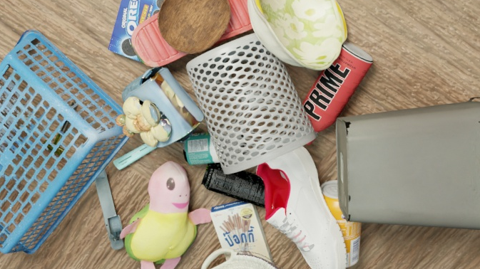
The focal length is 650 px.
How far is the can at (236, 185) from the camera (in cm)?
115.4
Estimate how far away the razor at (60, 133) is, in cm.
117.7
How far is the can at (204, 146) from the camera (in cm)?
113.3
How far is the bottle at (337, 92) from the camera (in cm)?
106.6
